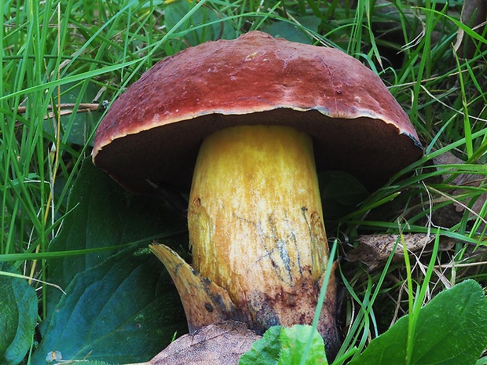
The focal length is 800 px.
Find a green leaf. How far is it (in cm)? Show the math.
Pixel: (111, 275)
Edges: (105, 360), (118, 186)
Apparent span = √((118 − 105)² + (360 − 186)²) = 174 px
Physical span ≈ 6.2 cm
Distance = focal length × physical span ÷ apparent span = 800 × 6.2 ÷ 174 = 28.5 cm
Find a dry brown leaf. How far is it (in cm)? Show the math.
Pixel: (386, 245)
Edges: (346, 254), (453, 240)
Apparent span = √((453 − 346)² + (254 − 240)²) = 108 px
Physical span ≈ 3.8 cm
Distance = focal length × physical span ÷ apparent span = 800 × 3.8 ÷ 108 = 28.1 cm
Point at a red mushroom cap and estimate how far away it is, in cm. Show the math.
Pixel: (253, 97)
Edges: (102, 121), (399, 107)
Apparent span = √((399 − 102)² + (121 − 107)²) = 297 px
Physical span ≈ 9.6 cm
Distance = focal length × physical span ÷ apparent span = 800 × 9.6 ÷ 297 = 25.9 cm
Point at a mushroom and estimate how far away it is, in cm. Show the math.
Pixel: (253, 168)
Edges: (243, 321), (265, 34)
Apparent span = √((265 − 243)² + (321 − 34)²) = 288 px
Physical span ≈ 9.6 cm
Distance = focal length × physical span ÷ apparent span = 800 × 9.6 ÷ 288 = 26.7 cm
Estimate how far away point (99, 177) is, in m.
0.306
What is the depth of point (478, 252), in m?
0.280
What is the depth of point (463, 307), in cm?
23.2
